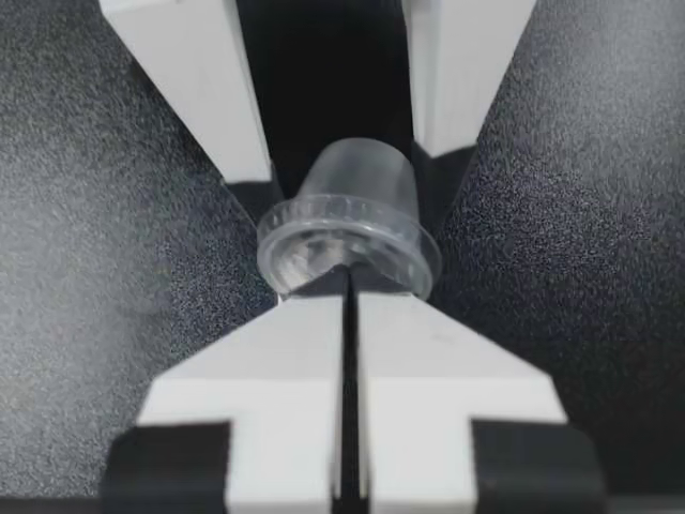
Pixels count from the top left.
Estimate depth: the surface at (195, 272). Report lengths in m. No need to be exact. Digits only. 0.19
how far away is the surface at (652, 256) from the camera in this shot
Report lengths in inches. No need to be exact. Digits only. 7
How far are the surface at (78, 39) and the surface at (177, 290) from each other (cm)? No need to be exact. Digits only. 8
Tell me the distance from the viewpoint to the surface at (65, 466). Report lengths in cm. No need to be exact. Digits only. 18
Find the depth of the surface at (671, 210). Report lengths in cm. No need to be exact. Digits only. 19
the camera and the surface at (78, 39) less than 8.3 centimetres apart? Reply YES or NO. NO.
